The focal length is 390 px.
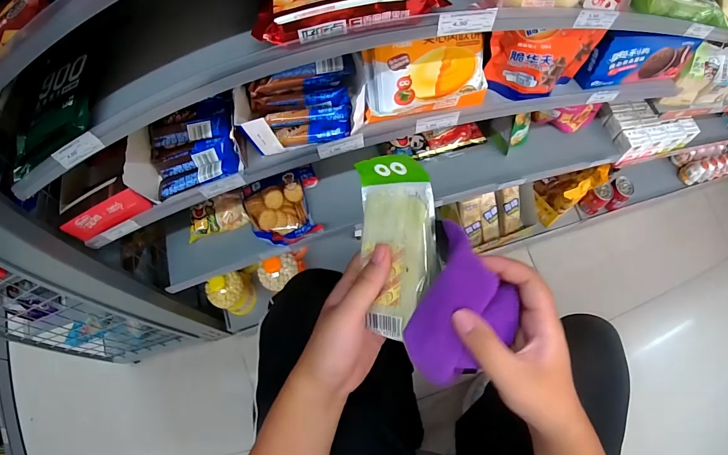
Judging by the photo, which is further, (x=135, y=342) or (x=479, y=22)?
(x=135, y=342)

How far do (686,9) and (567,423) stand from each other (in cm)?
48.2

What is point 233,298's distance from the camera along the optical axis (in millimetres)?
763

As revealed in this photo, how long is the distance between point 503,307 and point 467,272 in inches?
1.63

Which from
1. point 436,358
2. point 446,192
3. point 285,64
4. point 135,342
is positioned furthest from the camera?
point 135,342

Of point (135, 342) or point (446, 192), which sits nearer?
point (446, 192)

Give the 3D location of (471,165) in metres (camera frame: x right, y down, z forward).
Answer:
(0.183, -0.109, 0.648)

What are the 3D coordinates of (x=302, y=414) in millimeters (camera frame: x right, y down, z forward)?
(-58, 153, 295)

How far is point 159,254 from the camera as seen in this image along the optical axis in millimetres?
727

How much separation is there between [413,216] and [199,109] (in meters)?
0.30

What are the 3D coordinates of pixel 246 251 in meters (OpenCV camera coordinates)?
(-0.200, 0.036, 0.635)

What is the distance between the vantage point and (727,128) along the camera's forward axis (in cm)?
73.3

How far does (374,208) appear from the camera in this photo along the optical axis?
1.071 ft

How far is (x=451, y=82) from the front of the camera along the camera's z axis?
1.331 ft

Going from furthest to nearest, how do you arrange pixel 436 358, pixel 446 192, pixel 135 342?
pixel 135 342 > pixel 446 192 > pixel 436 358

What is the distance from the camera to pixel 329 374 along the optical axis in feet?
0.98

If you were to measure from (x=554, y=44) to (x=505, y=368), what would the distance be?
338 mm

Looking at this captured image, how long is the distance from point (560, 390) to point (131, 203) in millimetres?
472

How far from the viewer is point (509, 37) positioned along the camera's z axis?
1.176ft

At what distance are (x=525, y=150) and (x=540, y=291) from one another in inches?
18.74

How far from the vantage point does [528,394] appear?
9.64 inches

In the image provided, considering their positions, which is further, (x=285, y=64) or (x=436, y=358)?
(x=285, y=64)

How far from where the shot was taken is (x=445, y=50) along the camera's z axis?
37.5cm
